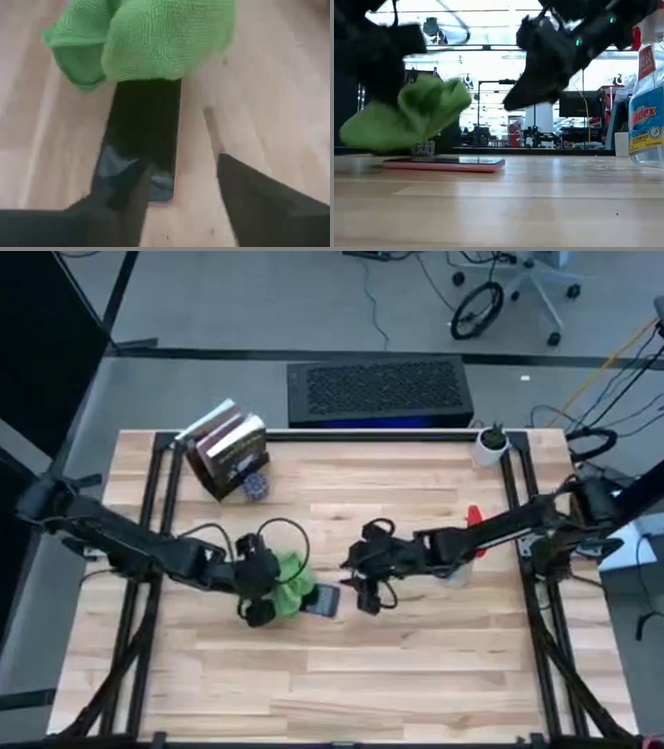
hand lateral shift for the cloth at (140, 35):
left: 0.9 in
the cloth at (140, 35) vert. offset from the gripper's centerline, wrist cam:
up: 2.3 in
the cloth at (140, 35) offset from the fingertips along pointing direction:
1.5 in
